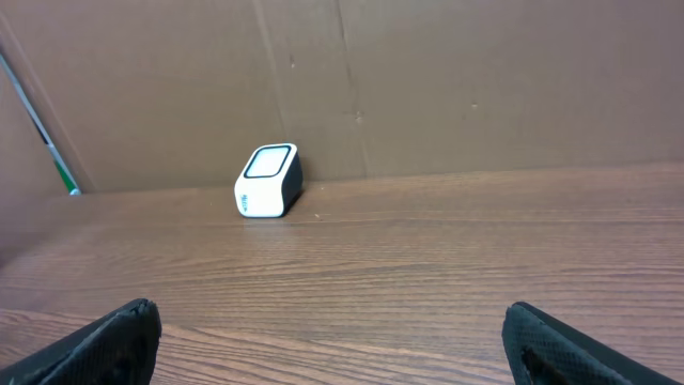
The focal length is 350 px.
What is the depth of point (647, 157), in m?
0.516
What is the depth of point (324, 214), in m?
0.561
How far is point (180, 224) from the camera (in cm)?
62.9
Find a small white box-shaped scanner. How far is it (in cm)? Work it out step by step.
Pixel: (269, 182)
Edge pixels: (237, 180), (301, 180)
Span in pixels = 301 − 237 = 64 px
True span ≈ 11.1 cm
Depth = focal length × true span / span in pixels = 350 × 11.1 / 64 = 60.7 cm
